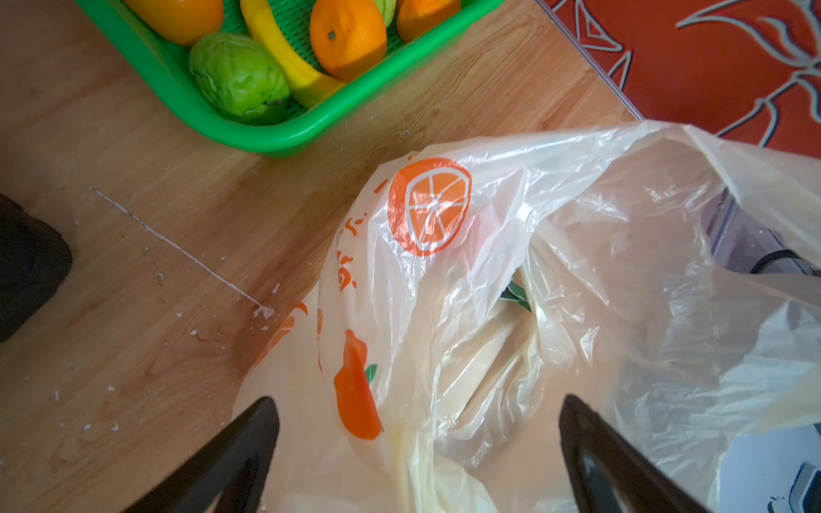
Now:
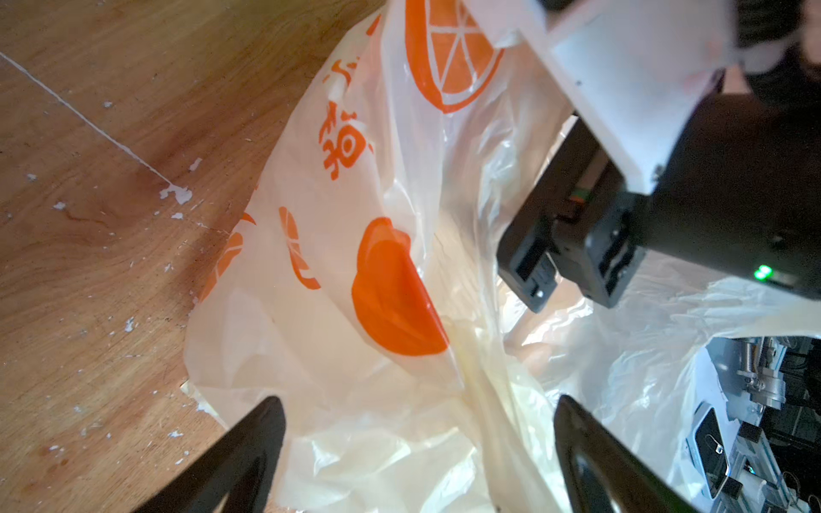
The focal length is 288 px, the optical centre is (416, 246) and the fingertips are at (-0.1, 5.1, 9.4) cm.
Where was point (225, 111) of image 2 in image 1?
[295, 247]
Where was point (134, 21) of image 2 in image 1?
[239, 201]
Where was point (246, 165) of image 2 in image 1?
[309, 282]
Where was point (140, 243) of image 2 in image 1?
[240, 352]
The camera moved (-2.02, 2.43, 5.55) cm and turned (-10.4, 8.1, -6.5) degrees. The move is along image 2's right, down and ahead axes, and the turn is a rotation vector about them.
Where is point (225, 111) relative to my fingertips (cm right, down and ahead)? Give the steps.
In image 1: (295, 247)
Lens distortion: small, but non-square pixels can throw off triangulation
Estimated depth ≈ 20.1 cm
Right of the camera ≈ -13.4 cm
Down from the camera ≈ -8.8 cm
From the fingertips = (right, down, depth) − fingertips = (-13.4, -8.8, 20.1) − (-0.1, 5.1, 9.4) = (-13.3, -13.9, 10.7) cm
Between the fingers? no
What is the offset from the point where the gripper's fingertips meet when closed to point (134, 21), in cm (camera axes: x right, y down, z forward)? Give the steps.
In image 1: (239, 201)
Lens distortion: small, but non-square pixels can throw off triangulation
Estimated depth ≈ 18.0 cm
Right of the camera ≈ -17.8 cm
Down from the camera ≈ -13.2 cm
From the fingertips = (right, down, depth) − fingertips = (-17.8, -13.2, 18.0) − (-0.1, 5.1, 9.4) = (-17.7, -18.3, 8.6) cm
Between the fingers? no
